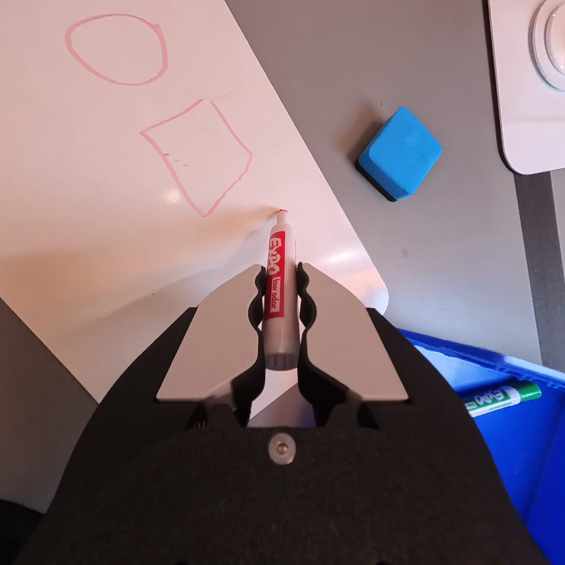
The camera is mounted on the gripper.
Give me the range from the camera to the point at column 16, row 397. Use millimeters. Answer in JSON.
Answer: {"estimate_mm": 156}
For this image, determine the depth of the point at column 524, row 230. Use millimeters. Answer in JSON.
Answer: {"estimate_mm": 241}
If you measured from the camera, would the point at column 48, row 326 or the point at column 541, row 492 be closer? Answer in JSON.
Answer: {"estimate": "point at column 48, row 326"}
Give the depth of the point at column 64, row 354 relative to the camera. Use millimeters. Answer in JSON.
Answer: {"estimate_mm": 161}
